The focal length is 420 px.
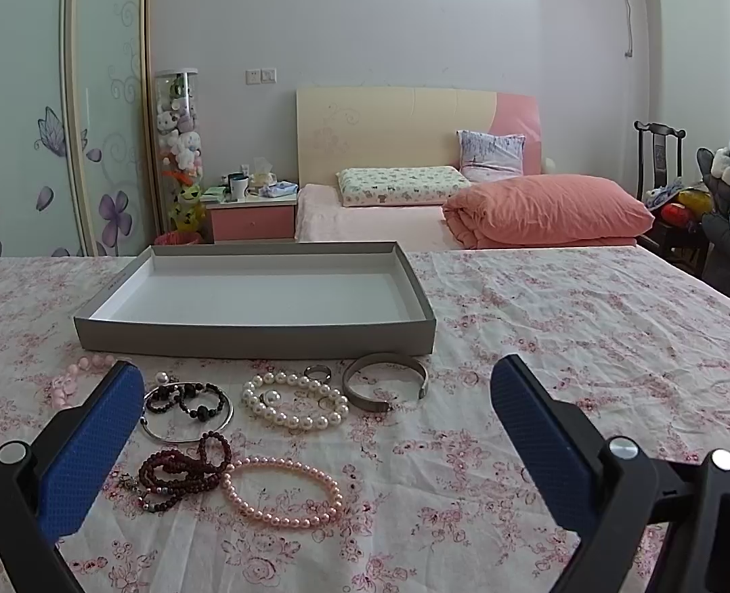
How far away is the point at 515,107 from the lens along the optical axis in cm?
223.1

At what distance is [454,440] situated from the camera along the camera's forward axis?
26.6 centimetres

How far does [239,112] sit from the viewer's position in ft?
6.974

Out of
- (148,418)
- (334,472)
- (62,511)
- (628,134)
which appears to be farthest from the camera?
(628,134)

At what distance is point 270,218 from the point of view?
2051 mm

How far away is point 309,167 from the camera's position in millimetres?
2235

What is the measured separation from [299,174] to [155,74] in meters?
1.029

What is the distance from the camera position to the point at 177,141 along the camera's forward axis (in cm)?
195.3

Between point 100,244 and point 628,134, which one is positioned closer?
point 100,244

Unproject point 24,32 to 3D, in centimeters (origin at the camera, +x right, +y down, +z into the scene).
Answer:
(-115.4, -87.1, 84.7)

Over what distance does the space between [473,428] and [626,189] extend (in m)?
3.163

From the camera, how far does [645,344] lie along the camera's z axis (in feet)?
1.153

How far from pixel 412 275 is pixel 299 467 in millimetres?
254

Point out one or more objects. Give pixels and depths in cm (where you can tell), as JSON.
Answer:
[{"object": "white pearl bracelet", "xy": [296, 402]}, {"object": "metal cuff", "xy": [386, 377], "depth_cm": 33.1}, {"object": "shallow grey tray", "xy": [251, 335], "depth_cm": 33.1}, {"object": "dark red bead string", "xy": [183, 470]}, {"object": "pink pearl strand", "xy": [285, 492]}]

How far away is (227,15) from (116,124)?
909 millimetres

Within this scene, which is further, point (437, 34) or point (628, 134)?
point (628, 134)

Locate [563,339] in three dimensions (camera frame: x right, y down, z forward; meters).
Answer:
(0.192, 0.046, 0.372)

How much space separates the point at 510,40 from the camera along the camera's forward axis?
6.929 ft
